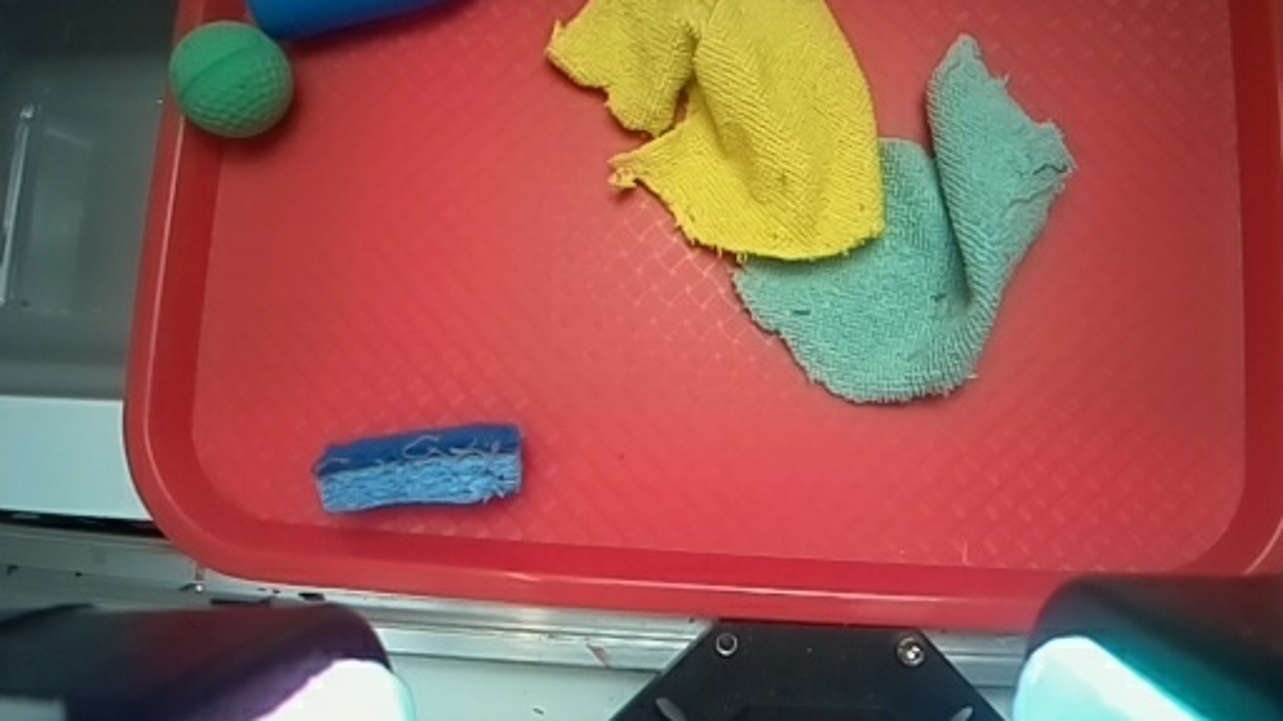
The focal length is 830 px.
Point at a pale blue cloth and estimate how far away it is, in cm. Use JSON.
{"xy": [925, 261], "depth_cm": 28.7}
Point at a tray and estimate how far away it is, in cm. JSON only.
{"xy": [422, 299], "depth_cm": 30.5}
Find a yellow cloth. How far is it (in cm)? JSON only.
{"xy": [750, 61], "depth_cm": 27.9}
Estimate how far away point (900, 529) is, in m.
0.293
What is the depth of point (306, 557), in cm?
28.6
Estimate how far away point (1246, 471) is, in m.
0.291
